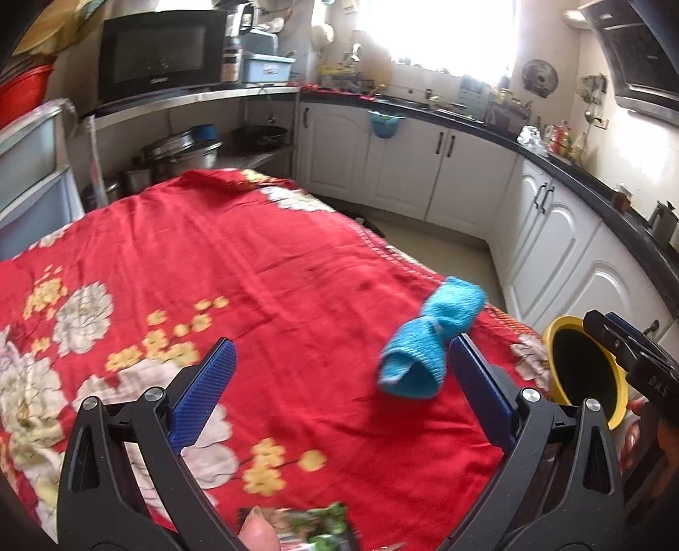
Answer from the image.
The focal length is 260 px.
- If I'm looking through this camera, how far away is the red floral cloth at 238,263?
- Roughly 30.8 cm from the viewpoint.
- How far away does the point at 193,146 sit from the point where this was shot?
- Its depth is about 80.4 cm.
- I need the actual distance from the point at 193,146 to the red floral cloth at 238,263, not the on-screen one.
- Roughly 80.3 cm.
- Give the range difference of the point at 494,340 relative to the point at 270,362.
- By about 4.9 cm.
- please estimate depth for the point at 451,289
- 28.9 cm.
